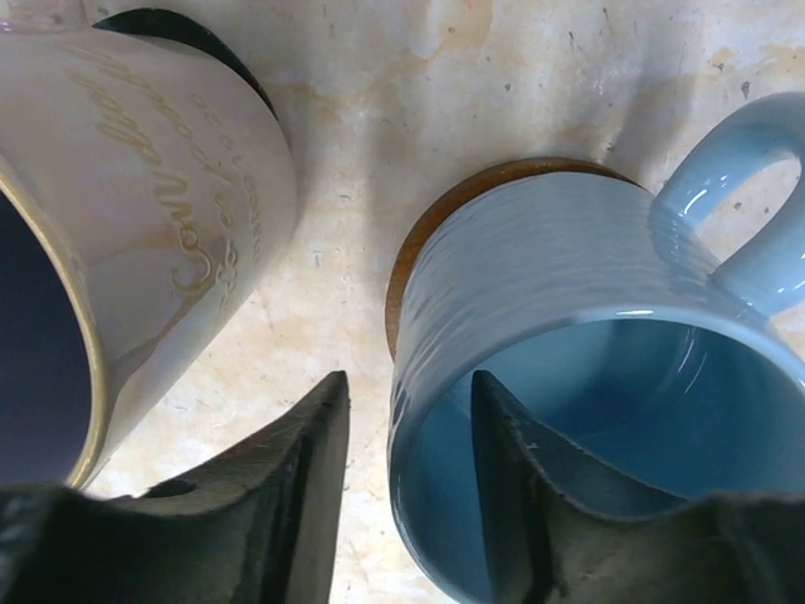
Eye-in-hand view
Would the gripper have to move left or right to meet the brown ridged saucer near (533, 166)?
The answer is right.
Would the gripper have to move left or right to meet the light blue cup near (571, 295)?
The answer is right.
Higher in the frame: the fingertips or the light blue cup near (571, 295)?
In the frame, the light blue cup near (571, 295) appears higher than the fingertips.
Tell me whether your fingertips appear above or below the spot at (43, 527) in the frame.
The fingertips appear above the spot at (43, 527) in the frame.
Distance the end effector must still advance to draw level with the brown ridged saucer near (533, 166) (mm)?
67 mm or so.
